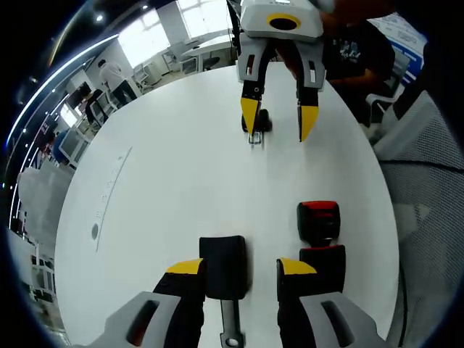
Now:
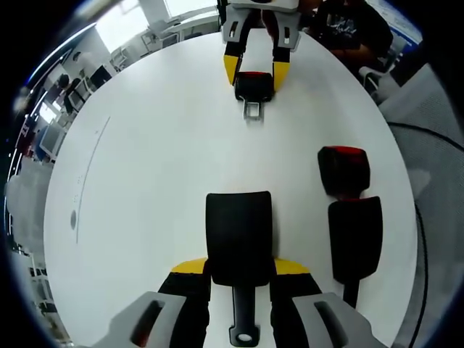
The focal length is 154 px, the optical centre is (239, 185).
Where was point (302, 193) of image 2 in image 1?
[279, 237]
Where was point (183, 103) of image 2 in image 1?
[196, 145]
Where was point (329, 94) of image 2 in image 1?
[325, 142]
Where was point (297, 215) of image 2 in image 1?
[272, 254]
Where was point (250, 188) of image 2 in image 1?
[239, 229]
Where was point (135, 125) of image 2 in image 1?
[155, 157]
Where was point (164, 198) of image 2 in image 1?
[174, 226]
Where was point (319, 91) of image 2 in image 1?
[315, 140]
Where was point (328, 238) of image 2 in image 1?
hidden
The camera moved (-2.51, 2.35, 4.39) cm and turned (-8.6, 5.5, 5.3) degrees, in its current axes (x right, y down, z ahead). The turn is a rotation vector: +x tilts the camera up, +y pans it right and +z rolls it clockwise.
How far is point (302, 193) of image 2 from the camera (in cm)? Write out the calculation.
Match in image 1: (279, 237)
Lens distortion: small
Corrected for the turn = (279, 237) rotated by (8.6, -5.5, -5.3) degrees = (266, 209)
Disparity in x = 266 - 302 = -36 px
Pixels from centre = 266 - 239 = 27 px
Depth = (focal length * move right - pixels from centre * move ahead) / disparity = (154 * (-2.51) - 27 * 4.39) / (-36) = (-386.54 - 118.53) / (-36) = -505.07 / (-36) = 14.0 cm
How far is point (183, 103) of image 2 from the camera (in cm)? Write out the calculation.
Match in image 1: (196, 145)
Lens distortion: too large to triangulate
Depth by eye ~ 20.3 cm
